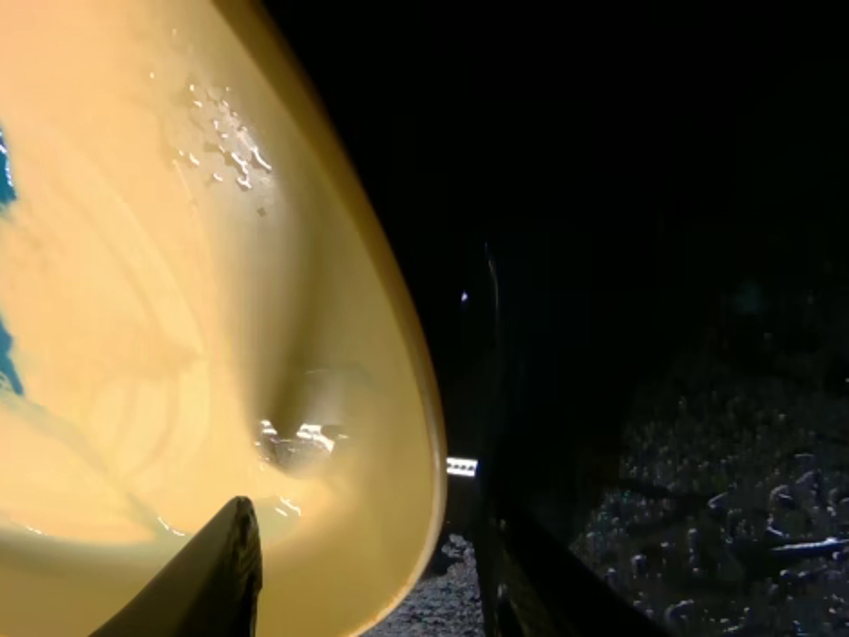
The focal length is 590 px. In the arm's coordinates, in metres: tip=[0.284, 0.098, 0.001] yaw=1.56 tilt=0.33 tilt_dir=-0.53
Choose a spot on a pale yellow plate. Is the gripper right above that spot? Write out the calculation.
Pale yellow plate: at (180, 261)
Spot straight below the gripper: (359, 499)
Offset right in the picture ≈ -0.027 m
Offset up in the picture ≈ 0.041 m
Picture right, in the arm's axes = (cos(yaw), sin(yaw)) = (cos(1.56), sin(1.56)) = (0.011, 1.000)
Picture up, in the arm's axes = (-sin(yaw), cos(yaw)) = (-1.000, 0.011)
Move = offset right × picture right + offset up × picture up = -0.027 × (0.011, 1.000) + 0.041 × (-1.000, 0.011) = (-0.041, -0.027) m
New position = tip + move = (0.284, 0.098) + (-0.041, -0.027) = (0.243, 0.071) m
Distance to move = √((-0.041)² + (-0.027)²) = 0.049 m
Lined up (within 0.02 m)? 0.049 ≥ 0.02, so no
